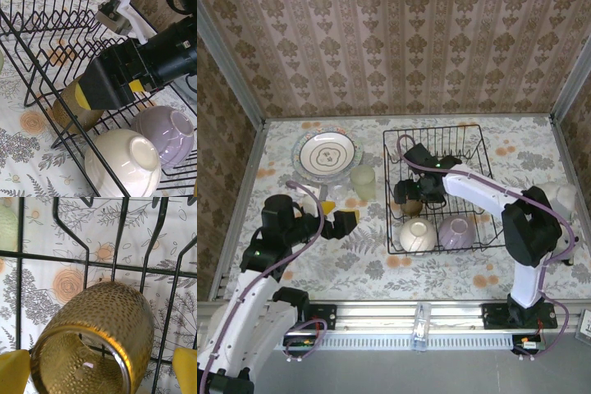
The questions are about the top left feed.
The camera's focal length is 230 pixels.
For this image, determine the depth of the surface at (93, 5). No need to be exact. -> Around 27 inches.
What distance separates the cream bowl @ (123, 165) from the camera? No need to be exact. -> Around 11 inches.
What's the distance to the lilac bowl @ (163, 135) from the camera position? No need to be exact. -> Around 15 inches.
